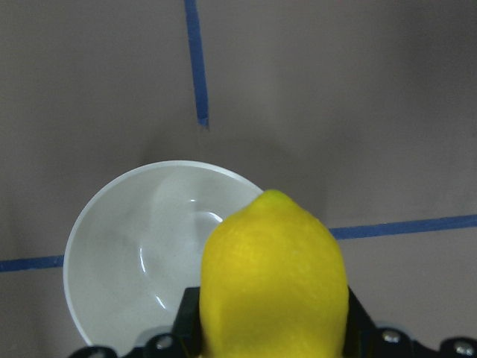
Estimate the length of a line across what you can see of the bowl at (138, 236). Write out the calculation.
Actual size ≈ 13.6 cm
Edges: (82, 336), (197, 162)
Apparent size = sqrt((197 - 82)^2 + (336 - 162)^2) = 209 px
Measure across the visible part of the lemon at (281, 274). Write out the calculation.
Actual size ≈ 5.5 cm
Edges: (201, 274), (345, 274)
Apparent size = 345 - 201 = 144 px
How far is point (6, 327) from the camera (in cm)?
30.1
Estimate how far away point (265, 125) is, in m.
0.27
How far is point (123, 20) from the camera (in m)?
0.27
